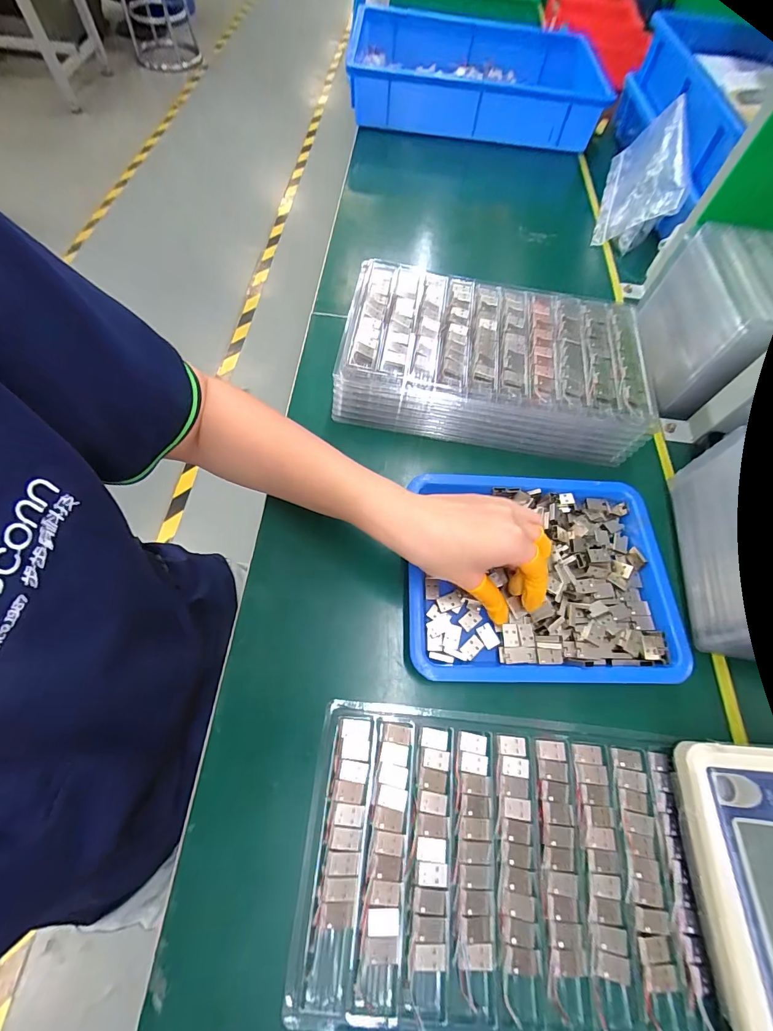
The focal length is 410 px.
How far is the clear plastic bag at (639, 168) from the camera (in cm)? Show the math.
Edges: (672, 101), (634, 247)
True size ≈ 21.3 cm
Size in the image = √((672 - 634)² + (247 - 101)²) = 151 px
Depth = focal length · true size / size in the image = 410 · 21.3 / 151 = 57.8 cm
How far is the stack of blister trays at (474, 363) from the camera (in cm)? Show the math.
Edges: (338, 352), (657, 411)
True size ≈ 33.4 cm
Size in the image = √((657 - 338)² + (411 - 352)²) = 324 px
Depth = focal length · true size / size in the image = 410 · 33.4 / 324 = 42.3 cm
